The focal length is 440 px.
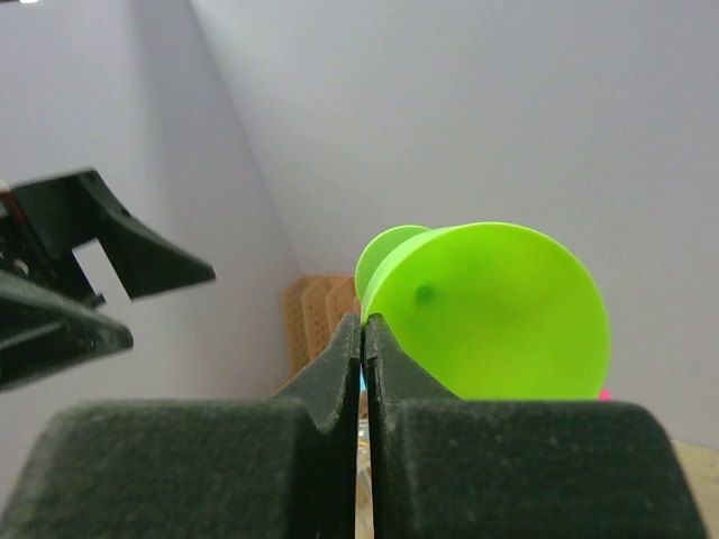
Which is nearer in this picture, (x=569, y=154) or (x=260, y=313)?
(x=569, y=154)

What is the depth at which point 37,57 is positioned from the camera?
69.3cm

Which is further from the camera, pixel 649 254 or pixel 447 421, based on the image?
pixel 649 254

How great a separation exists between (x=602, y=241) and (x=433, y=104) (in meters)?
0.310

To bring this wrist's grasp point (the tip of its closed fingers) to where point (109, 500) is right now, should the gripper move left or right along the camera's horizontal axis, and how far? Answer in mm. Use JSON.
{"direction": "left", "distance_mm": 17}

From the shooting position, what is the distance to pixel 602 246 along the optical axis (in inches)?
23.56

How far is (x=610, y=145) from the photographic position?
0.530 meters

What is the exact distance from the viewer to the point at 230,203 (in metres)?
0.941

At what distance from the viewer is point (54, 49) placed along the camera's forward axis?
0.709 m

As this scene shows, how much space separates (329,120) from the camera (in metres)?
0.797

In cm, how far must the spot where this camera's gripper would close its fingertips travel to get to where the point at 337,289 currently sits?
79.3

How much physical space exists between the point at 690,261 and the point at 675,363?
0.162 m

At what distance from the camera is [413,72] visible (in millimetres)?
646

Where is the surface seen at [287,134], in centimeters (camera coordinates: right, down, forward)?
(-16.0, -28.4, 88.4)

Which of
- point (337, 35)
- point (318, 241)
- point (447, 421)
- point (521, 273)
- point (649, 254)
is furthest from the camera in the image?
point (318, 241)

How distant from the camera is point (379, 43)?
65.5cm

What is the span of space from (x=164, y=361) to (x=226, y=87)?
22.70 inches

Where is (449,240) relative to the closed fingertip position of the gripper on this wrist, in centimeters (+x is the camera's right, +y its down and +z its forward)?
(2.9, -2.7, -0.2)

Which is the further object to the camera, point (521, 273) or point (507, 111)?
point (507, 111)

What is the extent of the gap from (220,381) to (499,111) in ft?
2.424

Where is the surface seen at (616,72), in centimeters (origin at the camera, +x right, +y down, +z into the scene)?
(28.0, -22.8, 49.0)

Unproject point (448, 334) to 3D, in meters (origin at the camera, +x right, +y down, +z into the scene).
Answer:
(0.031, 0.022, 0.165)

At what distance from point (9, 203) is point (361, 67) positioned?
557 mm

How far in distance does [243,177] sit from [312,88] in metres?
0.277

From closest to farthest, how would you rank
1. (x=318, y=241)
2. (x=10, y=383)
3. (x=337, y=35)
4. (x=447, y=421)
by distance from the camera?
(x=447, y=421), (x=10, y=383), (x=337, y=35), (x=318, y=241)

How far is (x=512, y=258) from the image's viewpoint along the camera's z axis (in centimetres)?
15.3

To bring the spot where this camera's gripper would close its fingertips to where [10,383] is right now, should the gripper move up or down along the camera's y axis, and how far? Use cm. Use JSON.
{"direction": "down", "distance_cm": 4.1}
